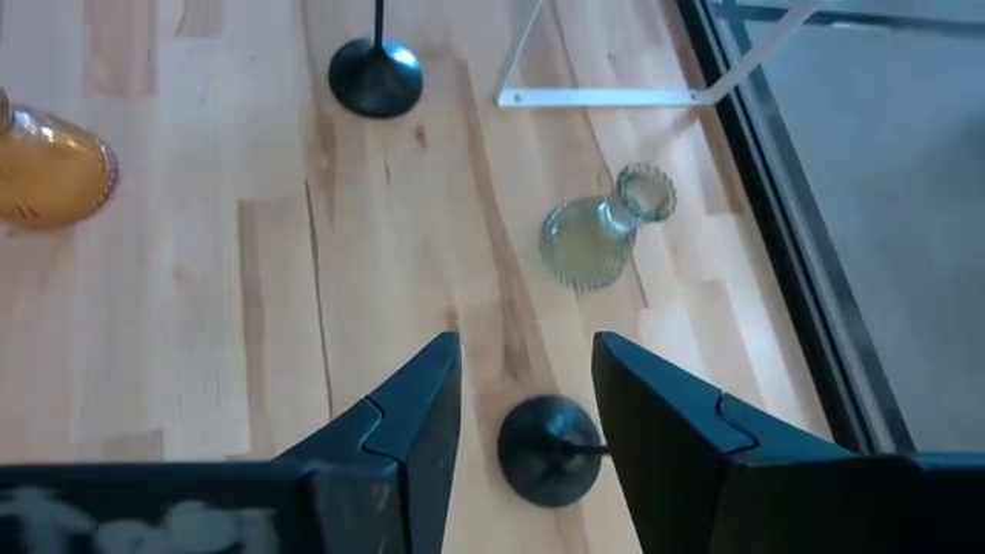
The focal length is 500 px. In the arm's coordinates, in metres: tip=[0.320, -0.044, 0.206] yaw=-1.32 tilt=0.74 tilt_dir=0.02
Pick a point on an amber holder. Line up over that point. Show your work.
Amber holder: pixel (46, 170)
Where the gripper would land: (435, 425)
Gap right in the picture ≈ -0.224 m
Gap up in the picture ≈ 0.129 m
Picture right, in the arm's axes = (cos(yaw), sin(yaw)) = (cos(-1.32), sin(-1.32)) = (0.248, -0.969)
Picture up, in the arm's axes = (-sin(yaw), cos(yaw)) = (0.969, 0.248)
Move = gap right × picture right + gap up × picture up = -0.224 × (0.248, -0.969) + 0.129 × (0.969, 0.248) = (0.069, 0.249) m
Target = tip + move = (0.320, -0.044) + (0.069, 0.249) = (0.389, 0.205) m
Distance to move = √(0.069² + 0.249²) = 0.258 m
Lined up to begin with (within 0.02 m)? 0.258 ≥ 0.02, so no
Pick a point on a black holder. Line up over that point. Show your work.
Black holder: pixel (550, 450)
Where the gripper would land: (435, 425)
Gap right in the picture ≈ 0.069 m
Gap up in the picture ≈ -0.014 m
Picture right, in the arm's axes = (cos(yaw), sin(yaw)) = (cos(-1.32), sin(-1.32)) = (0.248, -0.969)
Picture up, in the arm's axes = (-sin(yaw), cos(yaw)) = (0.969, 0.248)
Move = gap right × picture right + gap up × picture up = 0.069 × (0.248, -0.969) + (-0.014) × (0.969, 0.248) = (0.004, -0.070) m
Target = tip + move = (0.320, -0.044) + (0.004, -0.070) = (0.324, -0.114) m
Distance to move = √(0.004² + (-0.070)²) = 0.070 m
Lined up to begin with (within 0.02 m)? 0.070 ≥ 0.02, so no
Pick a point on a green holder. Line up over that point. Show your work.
Green holder: pixel (593, 239)
Where the gripper would land: (435, 425)
Gap right in the picture ≈ 0.096 m
Gap up in the picture ≈ 0.117 m
Picture right, in the arm's axes = (cos(yaw), sin(yaw)) = (cos(-1.32), sin(-1.32)) = (0.248, -0.969)
Picture up, in the arm's axes = (-sin(yaw), cos(yaw)) = (0.969, 0.248)
Move = gap right × picture right + gap up × picture up = 0.096 × (0.248, -0.969) + 0.117 × (0.969, 0.248) = (0.137, -0.064) m
Target = tip + move = (0.320, -0.044) + (0.137, -0.064) = (0.457, -0.108) m
Distance to move = √(0.137² + (-0.064)²) = 0.151 m
Lined up to begin with (within 0.02 m)? 0.151 ≥ 0.02, so no
